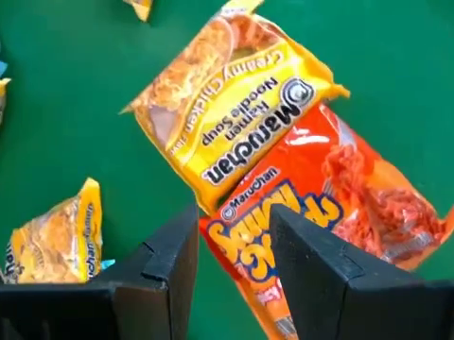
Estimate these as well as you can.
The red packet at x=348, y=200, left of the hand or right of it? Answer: right
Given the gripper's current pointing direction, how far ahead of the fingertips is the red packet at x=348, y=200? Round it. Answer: 0.08 metres
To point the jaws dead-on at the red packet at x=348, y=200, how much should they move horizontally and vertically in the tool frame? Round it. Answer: right by 0.08 metres, down by 0.03 metres
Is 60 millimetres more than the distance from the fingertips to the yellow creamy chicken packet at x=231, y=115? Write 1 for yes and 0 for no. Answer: 0
